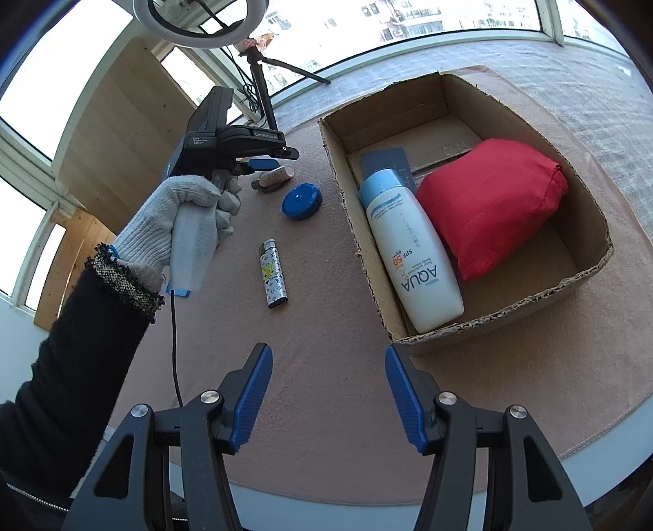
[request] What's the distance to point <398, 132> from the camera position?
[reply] 261 millimetres
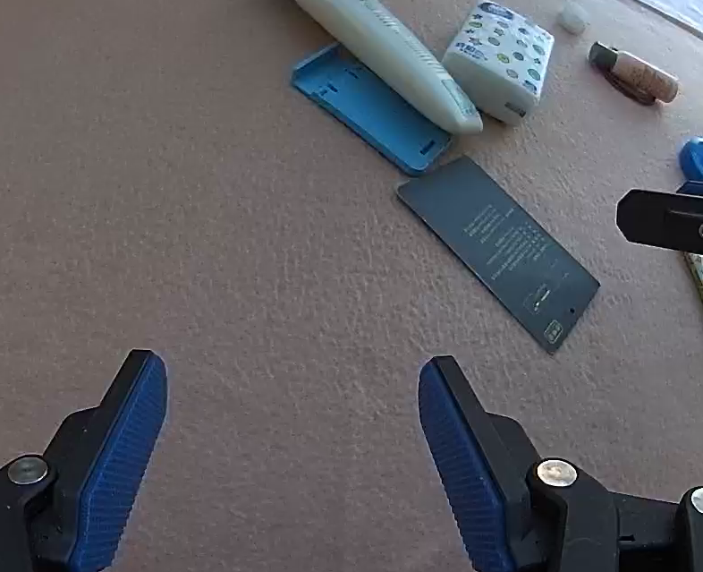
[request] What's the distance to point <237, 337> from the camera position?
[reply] 192 millimetres
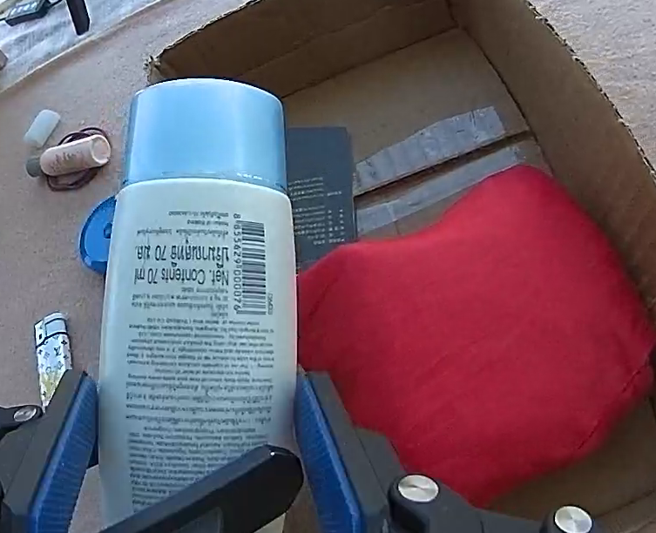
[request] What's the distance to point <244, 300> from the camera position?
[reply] 118 millimetres
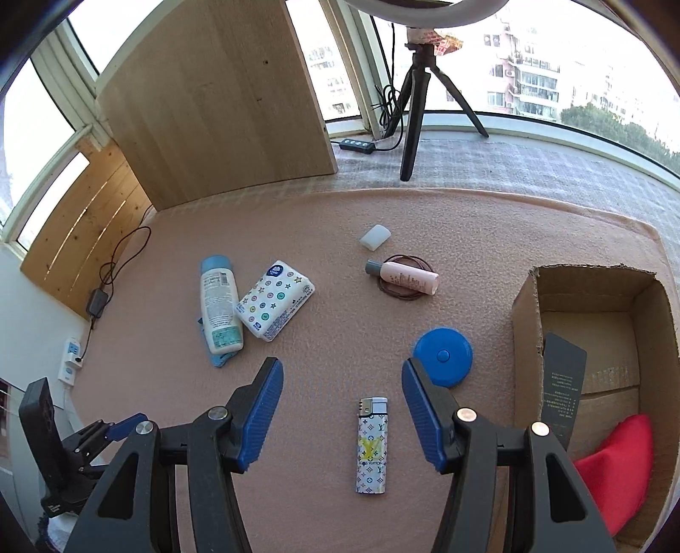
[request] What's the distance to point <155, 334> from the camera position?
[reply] 334 millimetres
